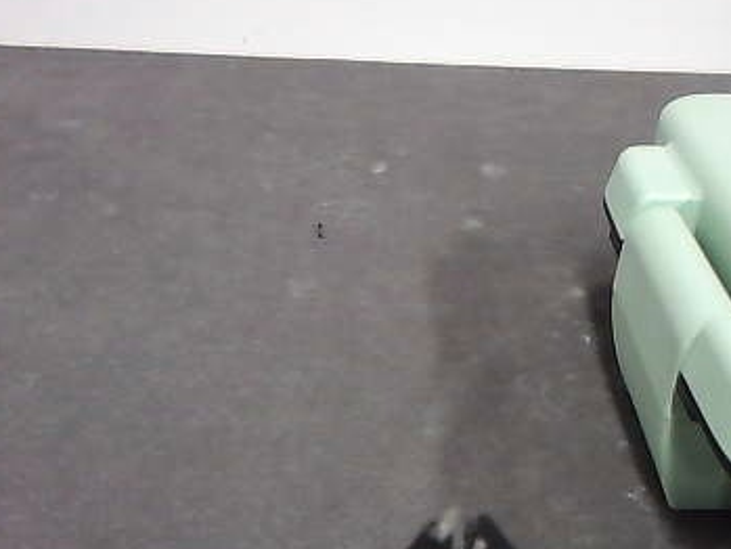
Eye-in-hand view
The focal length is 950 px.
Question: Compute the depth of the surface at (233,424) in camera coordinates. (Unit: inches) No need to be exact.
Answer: 13 inches or so.

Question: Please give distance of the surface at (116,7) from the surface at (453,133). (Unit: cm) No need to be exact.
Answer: approx 27 centimeters

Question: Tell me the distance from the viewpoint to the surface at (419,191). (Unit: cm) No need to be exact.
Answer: That's 50 centimeters.

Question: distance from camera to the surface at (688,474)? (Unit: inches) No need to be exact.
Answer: 11 inches from the camera.

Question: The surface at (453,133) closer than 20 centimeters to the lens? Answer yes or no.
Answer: No.

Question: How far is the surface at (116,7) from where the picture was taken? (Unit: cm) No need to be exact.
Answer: Depth: 69 centimeters.

